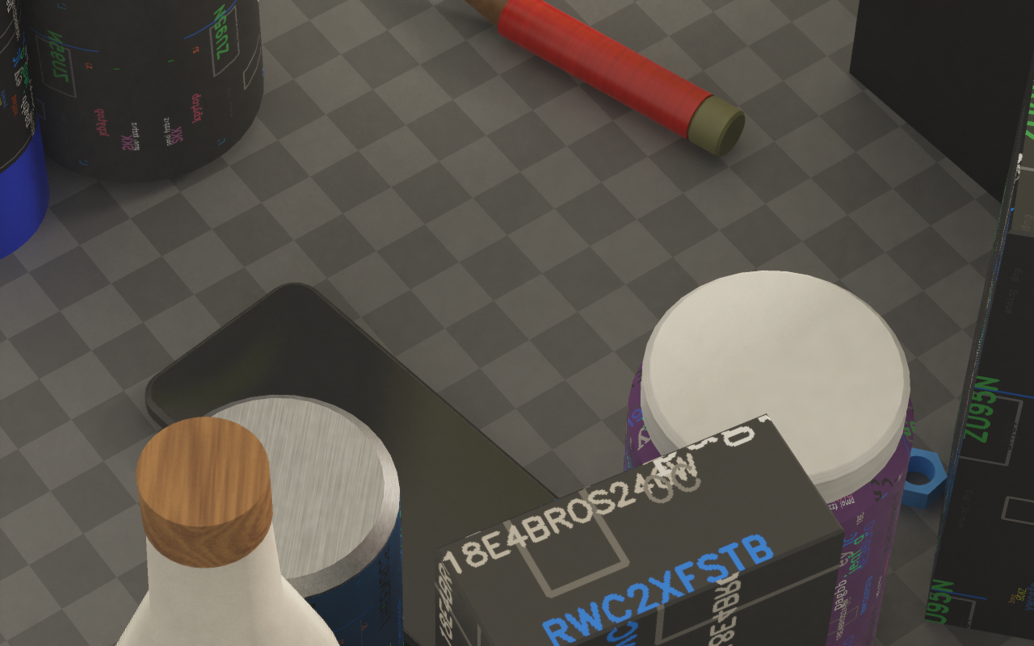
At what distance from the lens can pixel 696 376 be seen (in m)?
0.884

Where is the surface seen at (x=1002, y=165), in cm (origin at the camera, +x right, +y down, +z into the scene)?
(15.8, -5.1, 108.0)

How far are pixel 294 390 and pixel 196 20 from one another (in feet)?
0.393

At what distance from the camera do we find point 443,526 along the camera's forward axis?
3.291 feet

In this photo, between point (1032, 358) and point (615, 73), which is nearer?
point (1032, 358)

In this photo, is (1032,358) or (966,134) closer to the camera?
(1032,358)

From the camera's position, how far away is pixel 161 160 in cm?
107.8

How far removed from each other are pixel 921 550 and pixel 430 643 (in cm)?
15.5

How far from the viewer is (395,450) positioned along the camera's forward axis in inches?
40.13

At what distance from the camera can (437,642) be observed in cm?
82.7

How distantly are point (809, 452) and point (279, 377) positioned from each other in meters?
0.225

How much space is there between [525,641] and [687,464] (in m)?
0.065

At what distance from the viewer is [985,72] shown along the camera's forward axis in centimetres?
105.9

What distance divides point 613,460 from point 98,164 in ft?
0.650

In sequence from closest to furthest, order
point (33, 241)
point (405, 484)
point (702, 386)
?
point (702, 386), point (405, 484), point (33, 241)

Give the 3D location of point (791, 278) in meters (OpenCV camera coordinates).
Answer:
(0.075, -0.012, 0.904)

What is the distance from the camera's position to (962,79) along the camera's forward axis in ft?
3.518

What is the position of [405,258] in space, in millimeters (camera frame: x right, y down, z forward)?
(-36, -21, 1075)

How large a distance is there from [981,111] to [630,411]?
23.0 centimetres

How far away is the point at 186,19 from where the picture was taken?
1031 mm

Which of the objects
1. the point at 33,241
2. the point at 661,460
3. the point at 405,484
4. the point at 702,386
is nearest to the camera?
the point at 661,460

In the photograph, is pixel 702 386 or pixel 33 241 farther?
pixel 33 241

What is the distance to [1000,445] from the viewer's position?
91.7 centimetres
